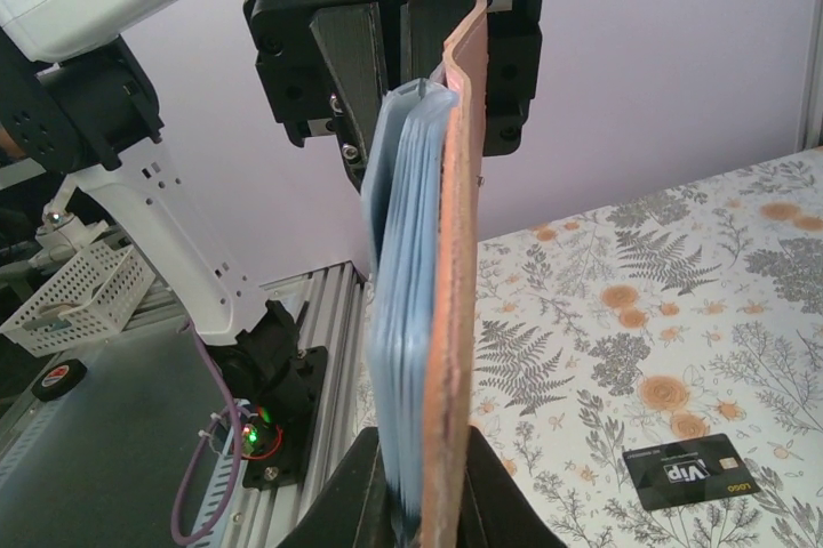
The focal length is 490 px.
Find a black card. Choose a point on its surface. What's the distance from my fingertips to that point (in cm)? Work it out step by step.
Where the fingertips would meet: pixel (426, 452), depth ≈ 9.5 cm
Black card: pixel (686, 473), depth ≈ 39.1 cm
Forward = object depth − fingertip depth = 39.1 − 9.5 = 29.6 cm
Right of the fingertips ≈ 21.5 cm
Down from the fingertips ≈ 12.3 cm
Distance = √(forward² + right² + down²) = √(29.6² + 21.5² + 12.3²) = 38.6 cm
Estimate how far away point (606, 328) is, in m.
0.541
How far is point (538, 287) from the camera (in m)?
0.634
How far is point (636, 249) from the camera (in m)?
0.631
